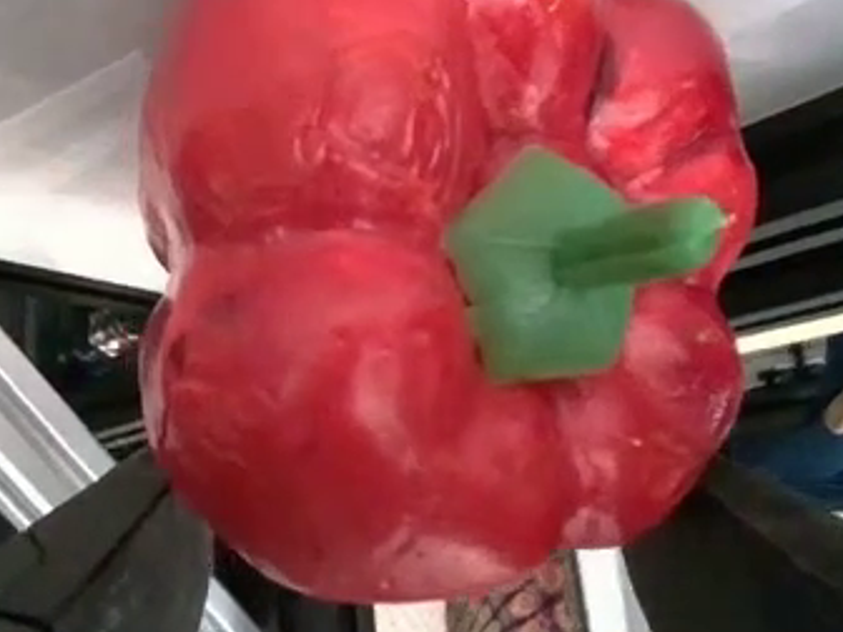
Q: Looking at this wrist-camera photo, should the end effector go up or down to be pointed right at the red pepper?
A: The gripper should go up.
